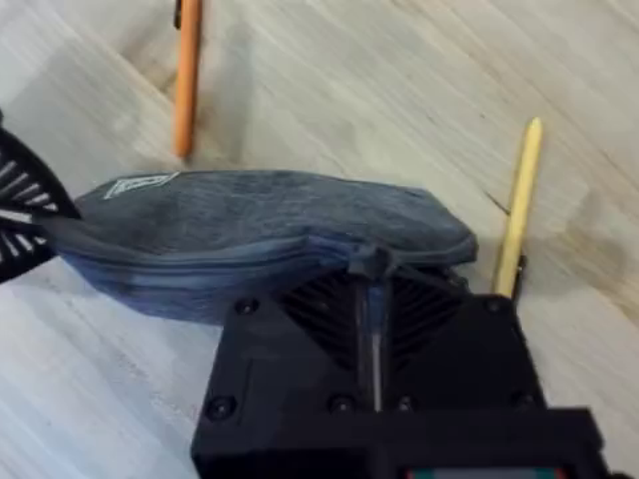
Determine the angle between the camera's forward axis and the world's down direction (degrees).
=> 9
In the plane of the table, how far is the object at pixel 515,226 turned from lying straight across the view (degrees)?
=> 78
